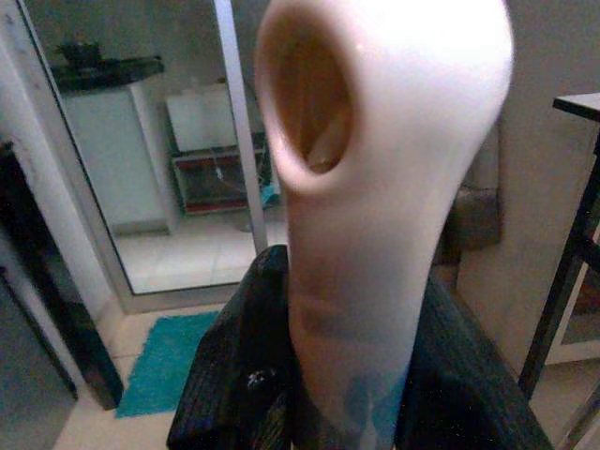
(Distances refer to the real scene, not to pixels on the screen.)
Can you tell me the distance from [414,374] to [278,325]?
2.3 cm

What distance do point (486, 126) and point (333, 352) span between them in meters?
0.043

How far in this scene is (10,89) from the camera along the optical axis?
793 mm

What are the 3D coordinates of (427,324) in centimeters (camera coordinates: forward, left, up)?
(6.2, -2.0, -1.6)

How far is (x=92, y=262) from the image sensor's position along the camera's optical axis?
1026mm

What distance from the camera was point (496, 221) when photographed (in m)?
0.853

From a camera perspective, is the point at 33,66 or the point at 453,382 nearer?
the point at 453,382

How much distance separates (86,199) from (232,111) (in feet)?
1.453

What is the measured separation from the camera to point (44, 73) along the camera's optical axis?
85.6 cm

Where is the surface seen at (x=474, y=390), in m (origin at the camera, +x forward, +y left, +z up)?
(0.054, -0.024, -0.023)

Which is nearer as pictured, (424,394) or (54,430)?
(424,394)

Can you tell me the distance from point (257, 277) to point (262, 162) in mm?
921

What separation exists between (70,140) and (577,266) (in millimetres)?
1064

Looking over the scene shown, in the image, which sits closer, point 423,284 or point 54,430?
point 423,284

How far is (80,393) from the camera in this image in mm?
939

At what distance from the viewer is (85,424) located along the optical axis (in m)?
0.885

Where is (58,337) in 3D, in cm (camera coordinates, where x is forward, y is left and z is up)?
(85.9, 55.6, -24.9)

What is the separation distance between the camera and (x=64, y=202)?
93.2cm

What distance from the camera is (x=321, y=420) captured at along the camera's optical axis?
65 mm

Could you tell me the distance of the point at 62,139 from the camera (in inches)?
35.36

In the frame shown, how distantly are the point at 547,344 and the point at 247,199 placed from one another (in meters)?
0.715
